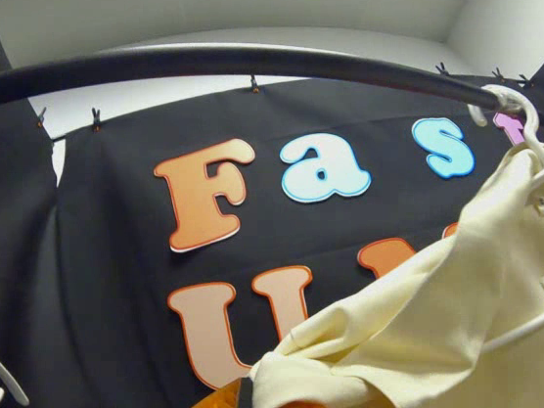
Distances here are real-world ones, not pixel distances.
The straight-line distance between the spot at (92,288) and the spot at (223,190) is forty-five centimetres.
The estimated depth of the spot at (35,125) from the camera is seventy-seven centimetres.
Of the two, the spot at (428,207) and the spot at (347,106), the one nearest the camera is the spot at (428,207).
As far as I can tell, the spot at (92,288) is sixty-seven centimetres from the camera.
The z-distance from the camera to the spot at (231,154) is eighty-seven centimetres.
From the viewpoint of this photo, the spot at (223,190) is eighty-one centimetres away.
In the real scene, the spot at (347,106) and the spot at (35,125) are separated by one hundred centimetres, point to point.
